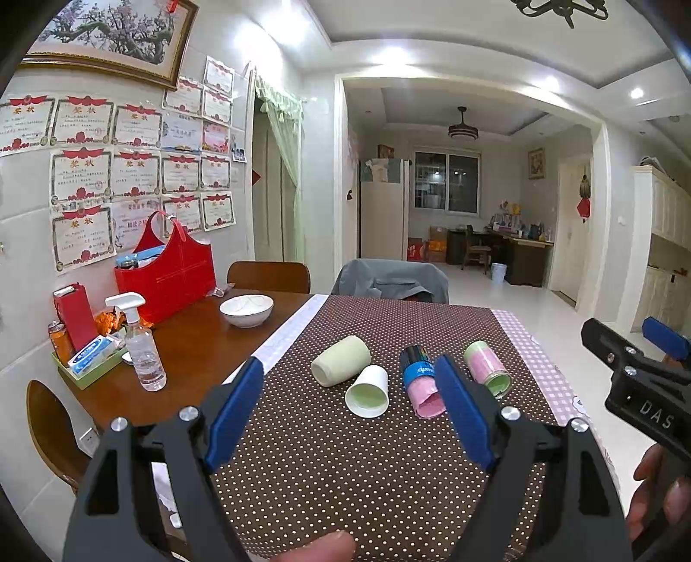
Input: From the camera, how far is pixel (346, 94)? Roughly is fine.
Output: 2.47 m.
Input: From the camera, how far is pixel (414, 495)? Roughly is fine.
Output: 0.26 m.
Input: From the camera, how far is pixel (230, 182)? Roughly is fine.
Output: 1.37 m.
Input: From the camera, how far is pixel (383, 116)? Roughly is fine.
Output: 3.64 m.
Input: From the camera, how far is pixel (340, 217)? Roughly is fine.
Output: 2.53 m.
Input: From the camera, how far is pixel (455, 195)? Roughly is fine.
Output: 4.70 m.
